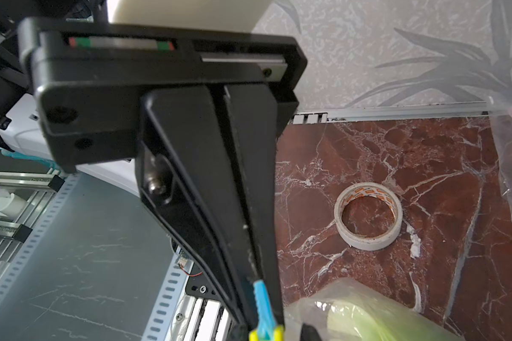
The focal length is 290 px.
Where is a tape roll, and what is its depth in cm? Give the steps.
Location: (358, 190)
Edge pixels: (368, 182), (368, 250)
Apparent size = 250 − 182 = 68 px
Real size ≈ 9.6 cm
Depth = focal length × real size ÷ apparent size = 290 × 9.6 ÷ 68 = 40.9 cm
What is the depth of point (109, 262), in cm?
51.5
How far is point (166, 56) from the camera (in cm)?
9.6
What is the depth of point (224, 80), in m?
0.102
